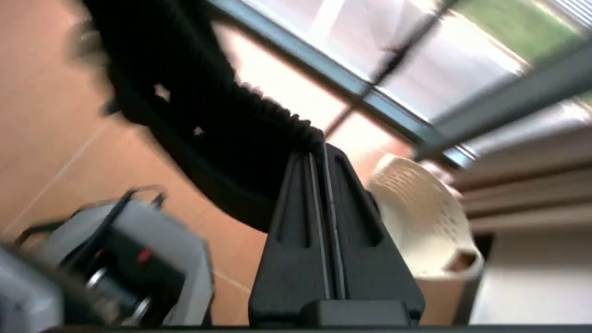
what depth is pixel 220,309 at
1.065 m

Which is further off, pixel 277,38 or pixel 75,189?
pixel 277,38

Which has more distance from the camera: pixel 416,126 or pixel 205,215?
pixel 416,126

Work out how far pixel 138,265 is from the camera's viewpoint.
0.896 m

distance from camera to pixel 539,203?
0.928 m

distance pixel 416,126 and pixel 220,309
1.130 m

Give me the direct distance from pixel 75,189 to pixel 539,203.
1.542 m

